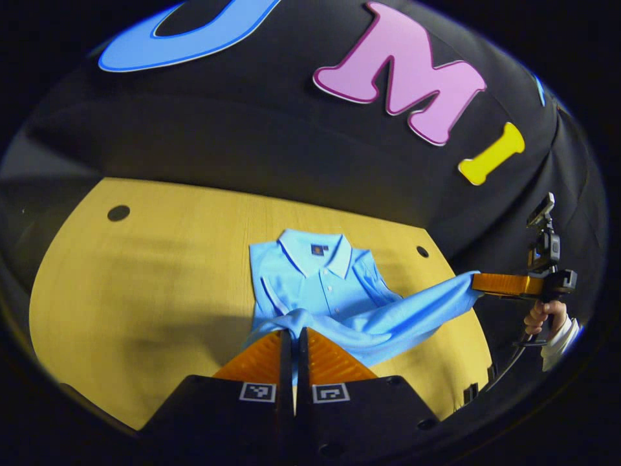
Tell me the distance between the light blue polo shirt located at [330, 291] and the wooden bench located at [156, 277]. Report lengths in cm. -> I get 30.9 centimetres.
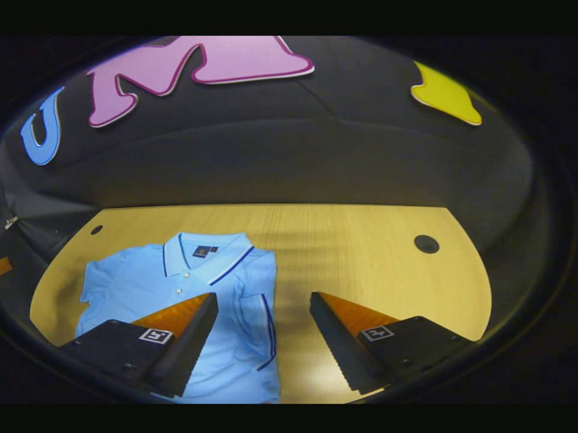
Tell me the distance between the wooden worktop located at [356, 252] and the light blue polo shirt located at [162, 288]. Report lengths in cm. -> I get 33.3 centimetres.
